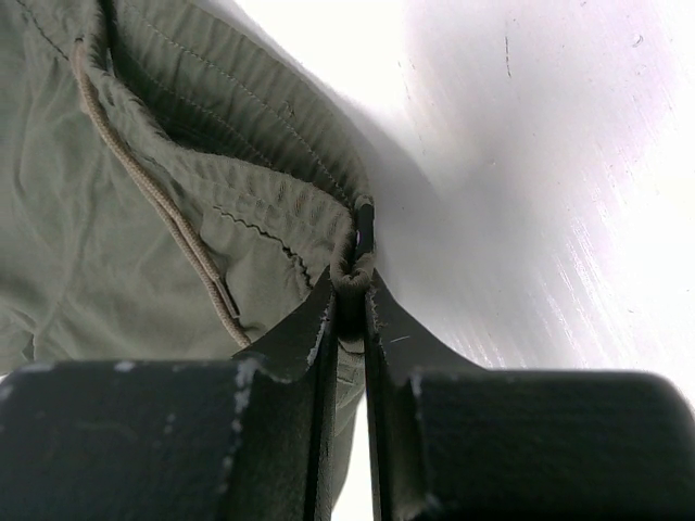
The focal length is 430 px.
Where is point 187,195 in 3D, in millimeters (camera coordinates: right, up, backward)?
(-86, 27, -223)

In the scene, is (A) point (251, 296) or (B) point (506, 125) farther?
(A) point (251, 296)

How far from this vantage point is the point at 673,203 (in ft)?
0.437

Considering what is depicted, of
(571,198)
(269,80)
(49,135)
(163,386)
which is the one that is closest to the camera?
(163,386)

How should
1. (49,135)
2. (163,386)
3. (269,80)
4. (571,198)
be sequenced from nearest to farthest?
(163,386)
(571,198)
(269,80)
(49,135)

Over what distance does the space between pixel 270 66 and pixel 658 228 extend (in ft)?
0.541

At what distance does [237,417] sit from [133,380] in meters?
0.011

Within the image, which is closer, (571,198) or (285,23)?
(571,198)

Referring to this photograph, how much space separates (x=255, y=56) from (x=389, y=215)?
0.308 feet

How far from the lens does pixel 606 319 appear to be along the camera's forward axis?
5.91 inches

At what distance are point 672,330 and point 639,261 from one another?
26mm

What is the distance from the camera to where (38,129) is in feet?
0.922

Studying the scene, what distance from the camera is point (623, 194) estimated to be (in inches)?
5.51

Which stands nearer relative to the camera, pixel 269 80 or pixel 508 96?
pixel 508 96

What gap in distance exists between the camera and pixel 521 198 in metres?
0.157

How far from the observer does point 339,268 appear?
14.3 centimetres

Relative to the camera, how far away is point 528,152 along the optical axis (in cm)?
15.3

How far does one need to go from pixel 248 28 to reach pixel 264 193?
82 millimetres

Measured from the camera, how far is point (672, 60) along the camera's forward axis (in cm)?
12.7

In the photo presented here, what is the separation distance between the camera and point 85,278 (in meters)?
0.306

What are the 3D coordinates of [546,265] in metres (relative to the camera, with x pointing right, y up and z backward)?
(0.074, -0.007, -0.157)

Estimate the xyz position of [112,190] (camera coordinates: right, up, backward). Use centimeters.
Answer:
(-14.6, 3.5, -26.0)

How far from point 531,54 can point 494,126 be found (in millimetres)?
26
